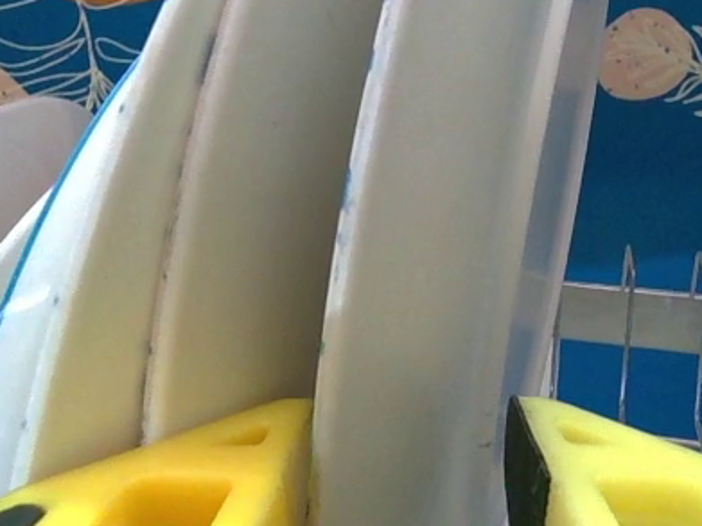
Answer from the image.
Q: how far are the fingertips from the plate at (467, 158)? Give it in centimeters. Just the number.
Answer: 3.8
